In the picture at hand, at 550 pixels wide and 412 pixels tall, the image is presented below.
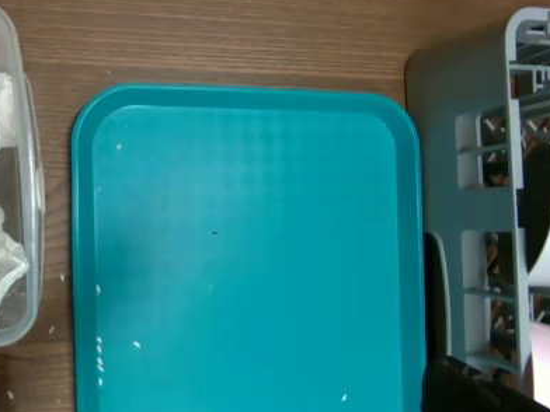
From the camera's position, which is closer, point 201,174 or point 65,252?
point 65,252

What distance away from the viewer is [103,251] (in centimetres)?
33.9

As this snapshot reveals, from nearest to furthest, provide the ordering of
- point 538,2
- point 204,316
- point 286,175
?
point 204,316
point 286,175
point 538,2

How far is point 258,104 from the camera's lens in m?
0.392

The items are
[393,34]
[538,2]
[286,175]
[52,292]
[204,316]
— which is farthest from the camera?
[538,2]

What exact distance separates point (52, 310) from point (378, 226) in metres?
0.290

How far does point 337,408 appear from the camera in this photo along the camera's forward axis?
411mm

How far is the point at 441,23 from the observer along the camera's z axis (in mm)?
479

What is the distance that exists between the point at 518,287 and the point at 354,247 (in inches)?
4.99

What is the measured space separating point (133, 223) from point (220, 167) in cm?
8.6

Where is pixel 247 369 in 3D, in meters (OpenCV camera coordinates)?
(-0.023, 0.137, 0.380)

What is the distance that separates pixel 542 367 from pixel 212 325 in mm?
248

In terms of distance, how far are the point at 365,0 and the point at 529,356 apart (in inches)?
13.07

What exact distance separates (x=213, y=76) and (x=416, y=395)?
338 millimetres

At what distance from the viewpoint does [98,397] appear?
33.2cm

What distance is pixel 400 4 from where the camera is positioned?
462 millimetres

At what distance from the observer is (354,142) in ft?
1.407

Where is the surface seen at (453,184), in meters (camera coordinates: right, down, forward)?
(0.150, -0.018, 0.413)

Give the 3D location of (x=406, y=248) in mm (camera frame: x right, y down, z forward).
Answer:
(118, 39, 439)

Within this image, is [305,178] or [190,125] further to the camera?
[305,178]

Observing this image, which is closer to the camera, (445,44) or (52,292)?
(52,292)

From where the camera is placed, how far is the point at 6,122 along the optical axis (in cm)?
29.0

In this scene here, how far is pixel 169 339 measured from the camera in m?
0.356
